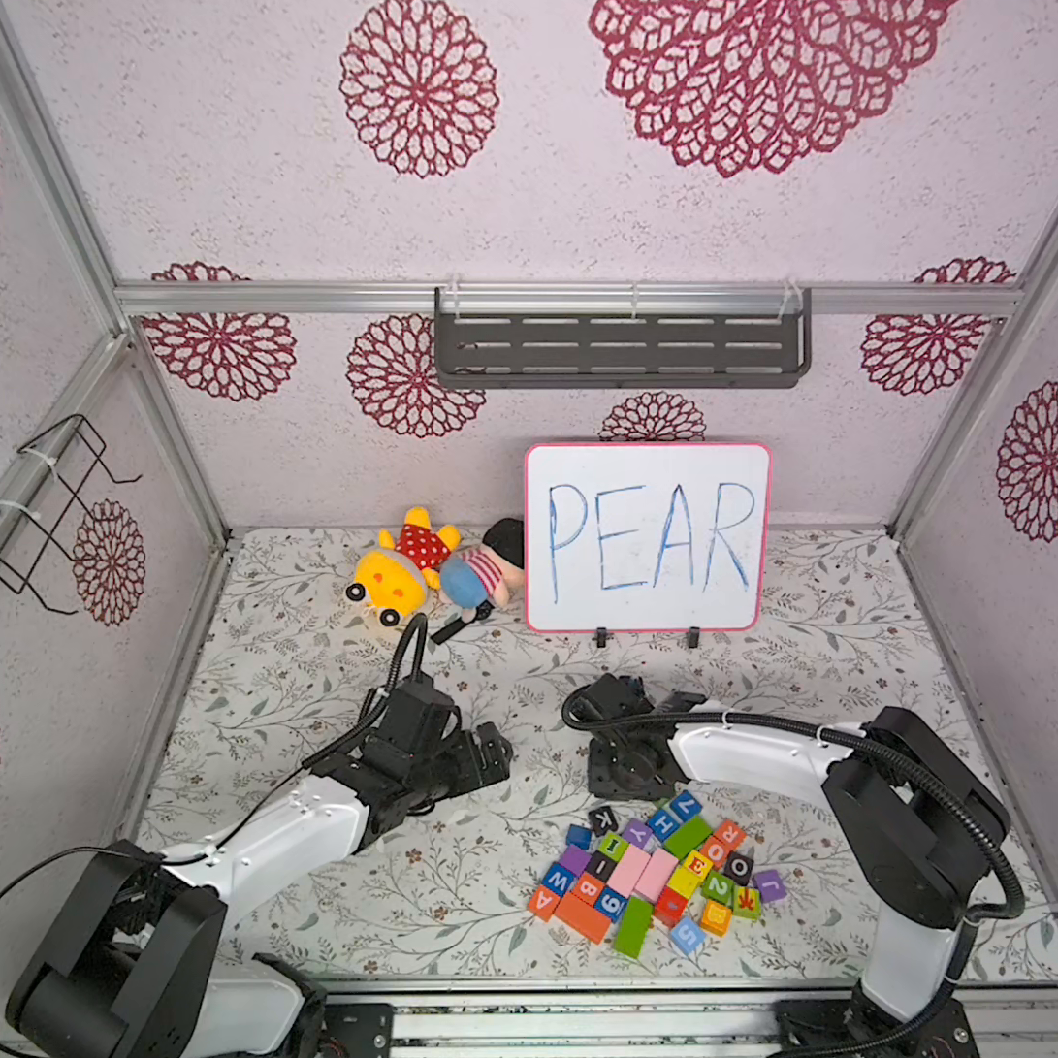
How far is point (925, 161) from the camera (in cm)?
84.0
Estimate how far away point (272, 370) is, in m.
1.049
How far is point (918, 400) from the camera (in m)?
1.099
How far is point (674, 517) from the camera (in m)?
1.032
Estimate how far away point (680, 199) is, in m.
0.870
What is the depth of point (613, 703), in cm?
75.4
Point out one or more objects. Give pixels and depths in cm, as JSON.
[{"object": "yellow E block", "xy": [687, 879], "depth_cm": 84.4}, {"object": "orange A block", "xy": [542, 902], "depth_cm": 83.6}, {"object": "pink striped plush doll", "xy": [492, 570], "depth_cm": 108.8}, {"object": "orange R block", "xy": [728, 836], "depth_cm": 88.8}, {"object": "yellow plush toy", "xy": [393, 579], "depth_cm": 107.6}, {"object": "long orange block", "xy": [578, 914], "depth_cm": 83.4}]
